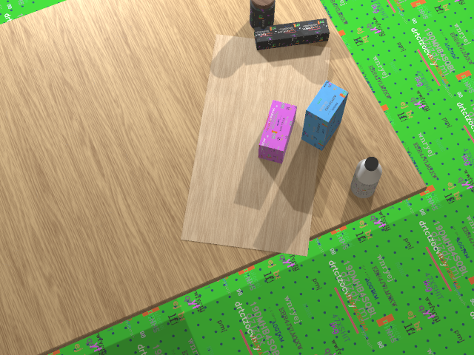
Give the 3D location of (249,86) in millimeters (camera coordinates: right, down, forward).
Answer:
(31, -229, 2116)

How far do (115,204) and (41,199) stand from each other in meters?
0.179

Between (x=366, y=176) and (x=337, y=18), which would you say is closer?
(x=366, y=176)

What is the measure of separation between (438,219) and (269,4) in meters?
1.121

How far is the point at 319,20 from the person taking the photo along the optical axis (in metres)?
2.144

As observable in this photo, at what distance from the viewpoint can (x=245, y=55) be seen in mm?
2151

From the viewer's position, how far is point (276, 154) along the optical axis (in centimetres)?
199.6

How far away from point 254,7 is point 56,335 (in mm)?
923

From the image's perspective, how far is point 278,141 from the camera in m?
1.976

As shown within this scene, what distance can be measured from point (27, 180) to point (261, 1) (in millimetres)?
723

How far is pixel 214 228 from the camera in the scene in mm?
1974

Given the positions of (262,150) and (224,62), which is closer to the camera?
(262,150)

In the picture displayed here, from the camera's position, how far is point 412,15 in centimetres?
313.2

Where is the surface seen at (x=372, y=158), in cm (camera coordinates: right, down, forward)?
(30.6, -4.2, 188.1)

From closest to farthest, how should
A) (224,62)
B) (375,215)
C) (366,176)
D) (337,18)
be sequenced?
(366,176), (224,62), (375,215), (337,18)

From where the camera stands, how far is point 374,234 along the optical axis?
2.807 m

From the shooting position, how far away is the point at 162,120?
2082mm
